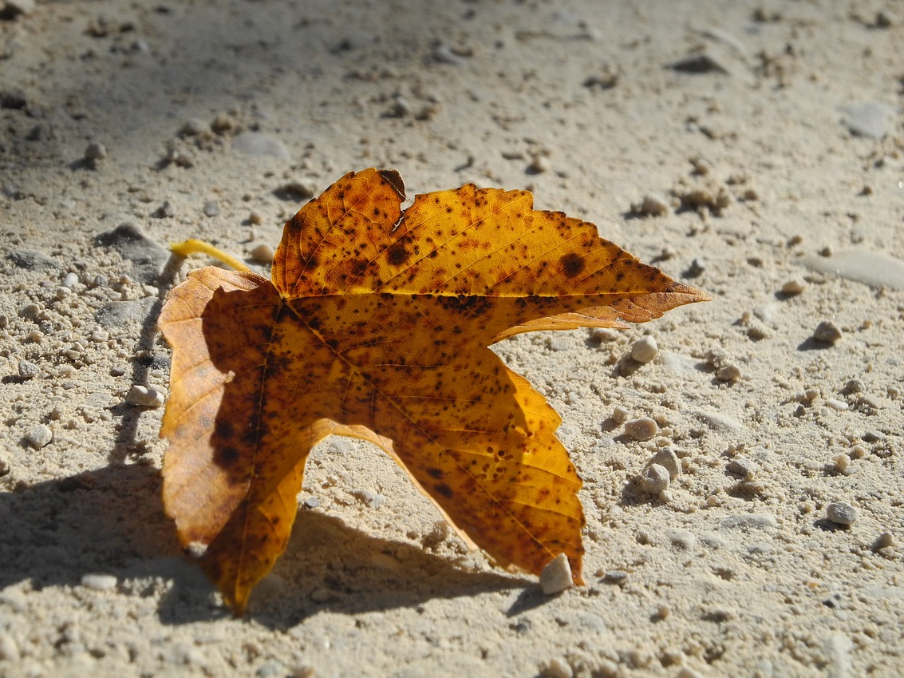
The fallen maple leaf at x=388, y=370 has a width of 2.8 inches.
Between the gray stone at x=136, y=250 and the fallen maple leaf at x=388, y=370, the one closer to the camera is the fallen maple leaf.
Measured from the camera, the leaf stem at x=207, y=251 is 9.1 inches away.
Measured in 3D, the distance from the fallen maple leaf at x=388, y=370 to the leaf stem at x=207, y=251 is 1.7 inches.
